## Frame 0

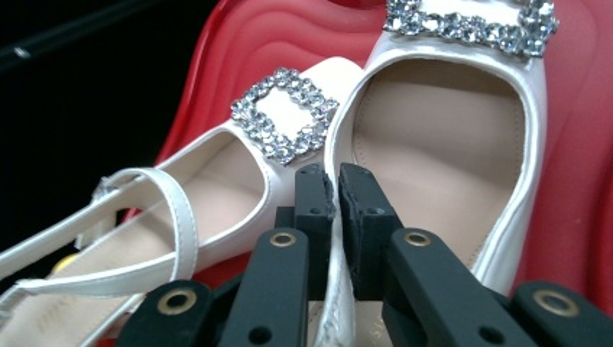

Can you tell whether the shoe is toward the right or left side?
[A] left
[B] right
A
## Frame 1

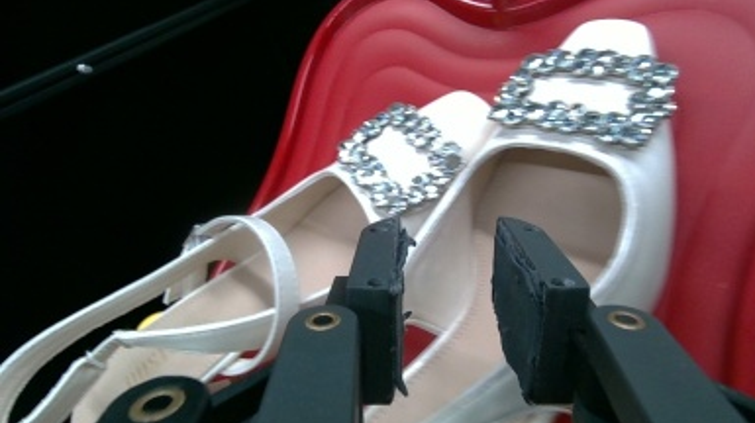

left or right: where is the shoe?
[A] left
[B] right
B
